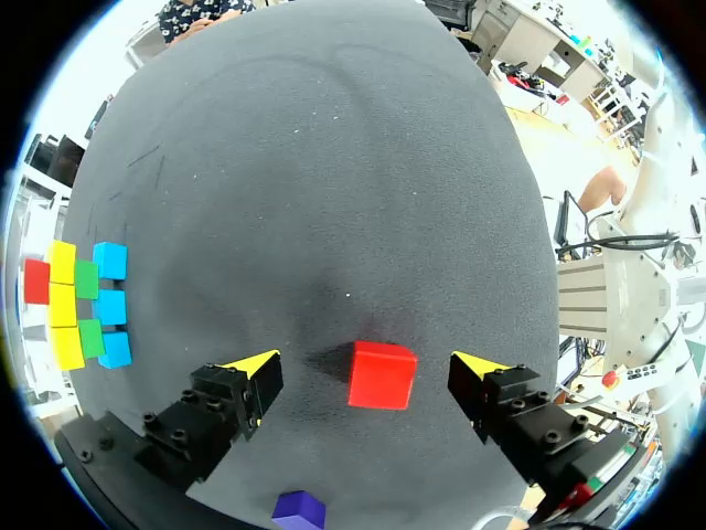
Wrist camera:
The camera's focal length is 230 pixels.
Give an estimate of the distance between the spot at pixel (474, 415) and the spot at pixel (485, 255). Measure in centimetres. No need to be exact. Around 11 centimetres
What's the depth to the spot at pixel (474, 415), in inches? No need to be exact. Around 3 inches
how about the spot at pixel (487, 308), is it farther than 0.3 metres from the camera No
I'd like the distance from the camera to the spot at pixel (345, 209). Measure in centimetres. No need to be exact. Around 14 centimetres
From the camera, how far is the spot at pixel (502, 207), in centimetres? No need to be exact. Around 15 centimetres
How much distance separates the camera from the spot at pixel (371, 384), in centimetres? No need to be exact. Around 10 centimetres
